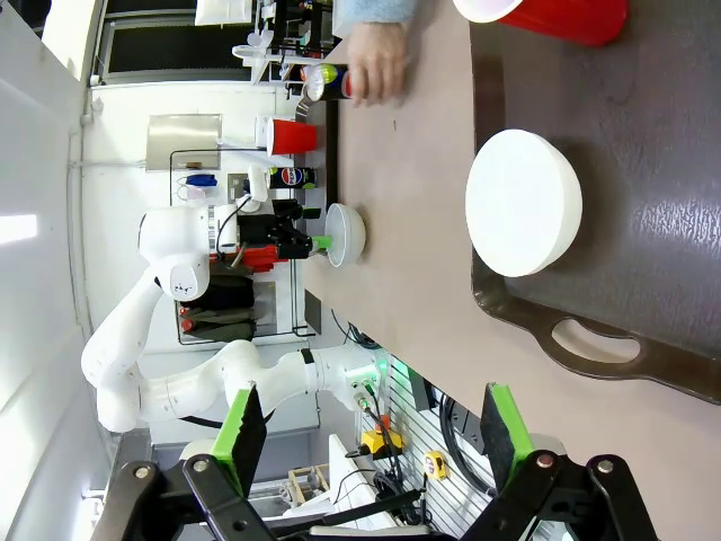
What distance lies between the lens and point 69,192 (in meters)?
3.117

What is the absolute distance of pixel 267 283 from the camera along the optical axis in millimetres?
4370

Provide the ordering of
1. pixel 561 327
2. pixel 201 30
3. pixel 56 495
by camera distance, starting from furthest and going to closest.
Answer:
1. pixel 201 30
2. pixel 56 495
3. pixel 561 327

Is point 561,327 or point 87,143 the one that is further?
point 87,143

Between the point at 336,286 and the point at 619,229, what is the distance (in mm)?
678

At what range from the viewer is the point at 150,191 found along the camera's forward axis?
3704 millimetres

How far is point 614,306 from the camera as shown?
0.265m

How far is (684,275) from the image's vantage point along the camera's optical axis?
0.678ft

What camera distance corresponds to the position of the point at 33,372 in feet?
7.408

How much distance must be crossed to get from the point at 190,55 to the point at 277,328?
3185mm

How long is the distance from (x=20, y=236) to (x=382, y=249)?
292.6 cm

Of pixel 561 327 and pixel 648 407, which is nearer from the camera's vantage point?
pixel 648 407

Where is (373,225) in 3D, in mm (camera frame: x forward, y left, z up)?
(682, -20, 89)

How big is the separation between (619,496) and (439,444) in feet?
2.550

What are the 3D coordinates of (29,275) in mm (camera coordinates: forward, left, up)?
(2343, 2487, 25)

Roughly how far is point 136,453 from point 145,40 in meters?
4.488

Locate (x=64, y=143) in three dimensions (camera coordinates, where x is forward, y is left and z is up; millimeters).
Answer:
(2900, 2724, 1241)

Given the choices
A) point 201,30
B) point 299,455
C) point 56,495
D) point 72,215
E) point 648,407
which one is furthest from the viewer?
point 299,455

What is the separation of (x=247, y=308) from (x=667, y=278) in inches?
162.47

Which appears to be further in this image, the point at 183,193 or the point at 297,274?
the point at 297,274

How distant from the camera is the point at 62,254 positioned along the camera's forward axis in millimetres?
2995

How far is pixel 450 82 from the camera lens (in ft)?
1.425

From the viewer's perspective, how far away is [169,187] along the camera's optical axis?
3765 mm
